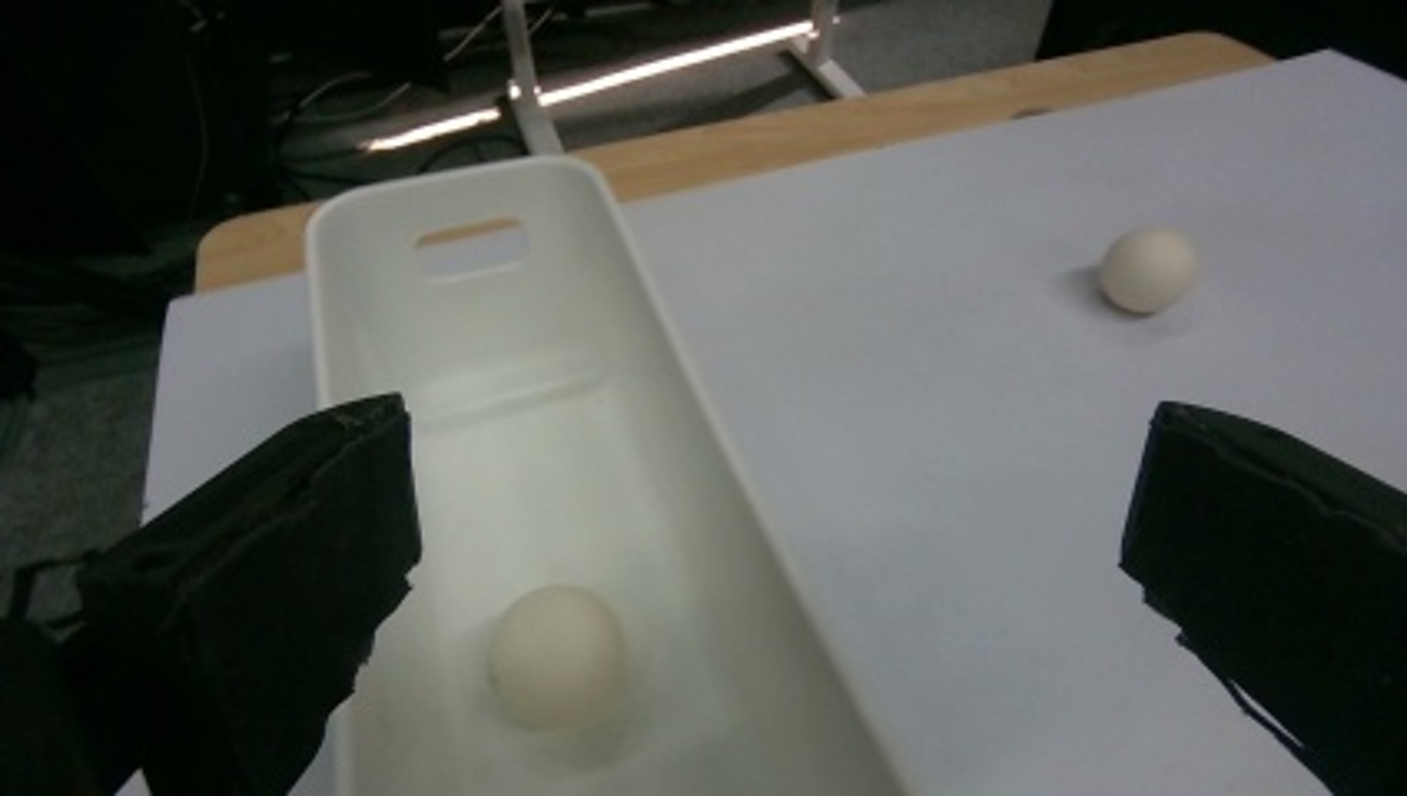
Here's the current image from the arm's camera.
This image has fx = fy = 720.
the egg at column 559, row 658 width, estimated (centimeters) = 3.9
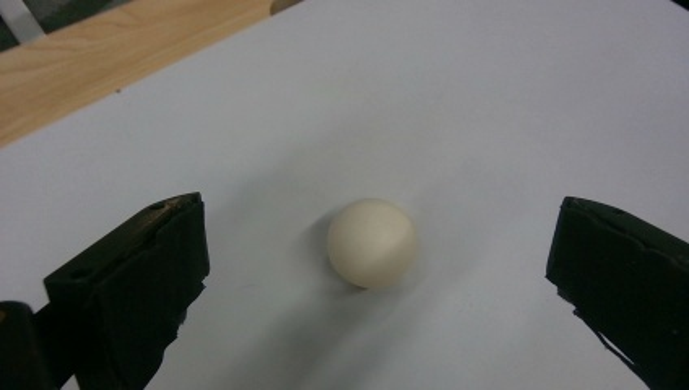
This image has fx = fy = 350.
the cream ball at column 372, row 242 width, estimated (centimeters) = 4.1
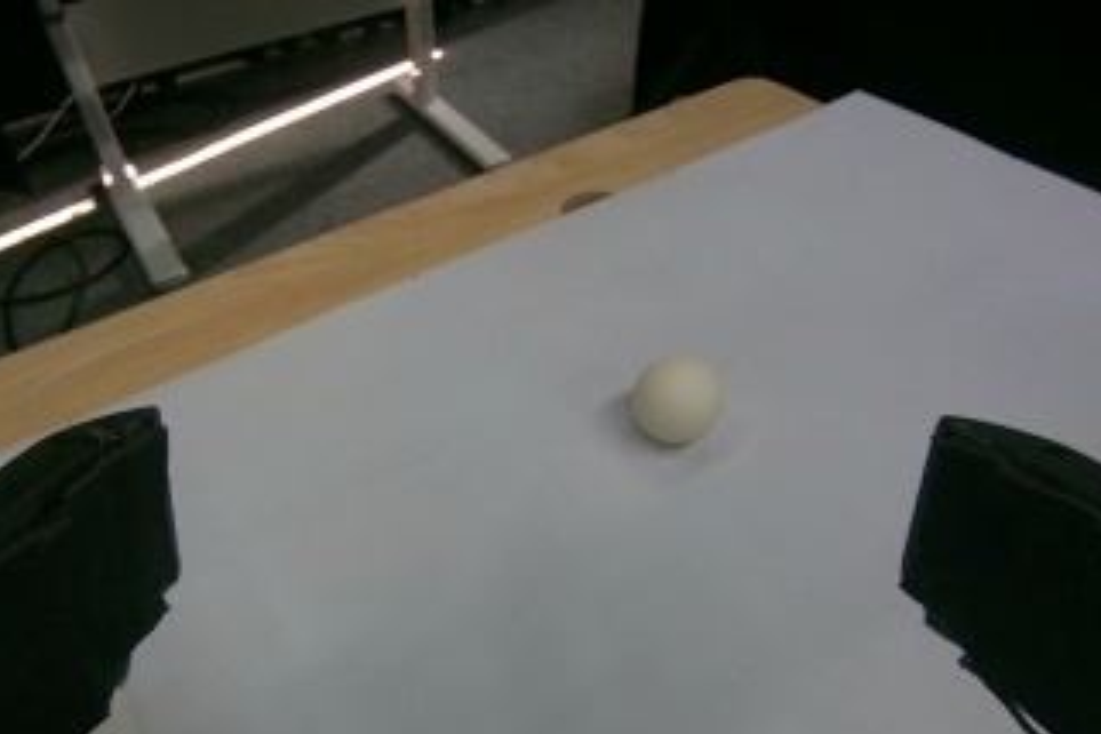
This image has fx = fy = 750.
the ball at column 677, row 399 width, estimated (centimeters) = 4.0
